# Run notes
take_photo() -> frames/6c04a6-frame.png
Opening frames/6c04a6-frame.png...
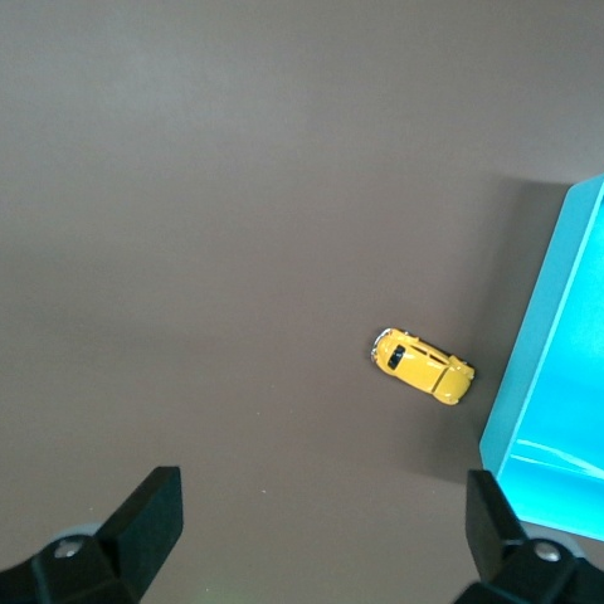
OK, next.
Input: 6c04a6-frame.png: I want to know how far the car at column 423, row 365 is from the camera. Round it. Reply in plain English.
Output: The distance from the camera to the car at column 423, row 365 comes out to 0.49 m.
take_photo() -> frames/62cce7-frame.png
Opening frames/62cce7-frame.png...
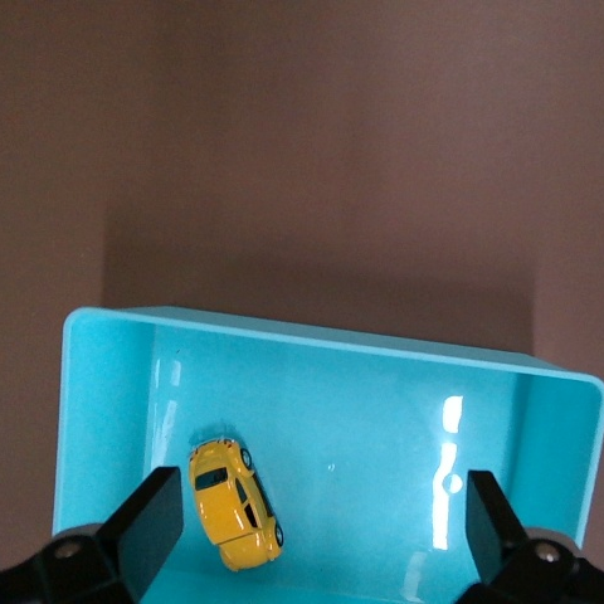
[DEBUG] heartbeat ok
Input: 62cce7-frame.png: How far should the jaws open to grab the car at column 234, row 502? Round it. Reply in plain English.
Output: The car at column 234, row 502 is approximately 0.05 m in width.
